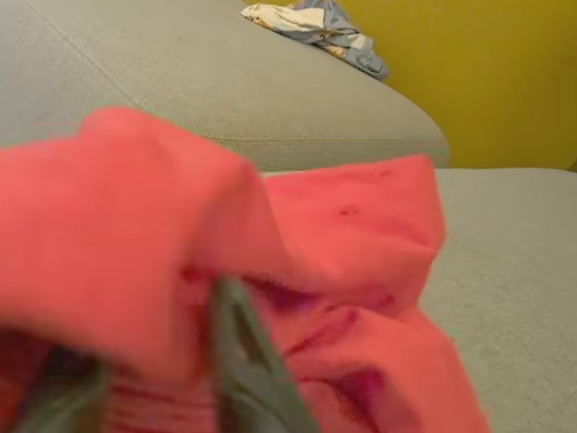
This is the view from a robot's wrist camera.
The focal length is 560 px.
Along the camera's viewing axis, point (264, 78) is 70 cm out.
In this image, the depth of point (334, 93) is roughly 76 cm.
As the crow flies, point (365, 16) to point (466, 61) is 20 cm.
